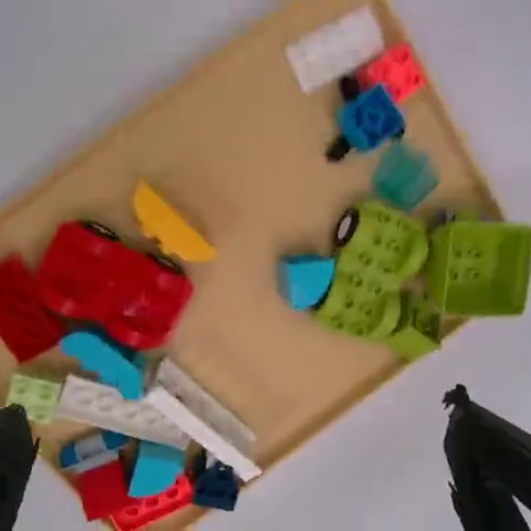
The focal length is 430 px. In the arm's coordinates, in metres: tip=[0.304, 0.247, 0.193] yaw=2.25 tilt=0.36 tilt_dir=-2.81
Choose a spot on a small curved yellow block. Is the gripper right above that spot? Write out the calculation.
Small curved yellow block: pixel (170, 224)
Spot straight below the gripper: (201, 282)
Error right in the image ≈ -0.020 m
Error up in the image ≈ 0.042 m
Image right, in the arm's axes = (cos(yaw), sin(yaw)) = (cos(2.25), sin(2.25)) = (-0.628, 0.778)
Image up, in the arm's axes = (-sin(yaw), cos(yaw)) = (-0.778, -0.628)
Move = error right × image right + error up × image up = -0.020 × (-0.628, 0.778) + 0.042 × (-0.778, -0.628) = (-0.020, -0.042) m
Goal = tip + move = (0.304, 0.247) + (-0.020, -0.042) = (0.284, 0.205) m
Distance to move = √((-0.020)² + (-0.042)²) = 0.047 m
Lined up (within 0.02 m)? 0.047 ≥ 0.02, so no
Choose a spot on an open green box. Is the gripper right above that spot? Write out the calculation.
Open green box: pixel (480, 268)
Spot straight below the gripper: (201, 282)
Error right in the image ≈ 0.197 m
Error up in the image ≈ 0.010 m
Image right, in the arm's axes = (cos(yaw), sin(yaw)) = (cos(2.25), sin(2.25)) = (-0.628, 0.778)
Image up, in the arm's axes = (-sin(yaw), cos(yaw)) = (-0.778, -0.628)
Move = error right × image right + error up × image up = 0.197 × (-0.628, 0.778) + 0.010 × (-0.778, -0.628) = (-0.131, 0.147) m
Goal = tip + move = (0.304, 0.247) + (-0.131, 0.147) = (0.173, 0.394) m
Distance to move = √((-0.131)² + 0.147²) = 0.197 m
Lined up (within 0.02 m)? 0.197 ≥ 0.02, so no
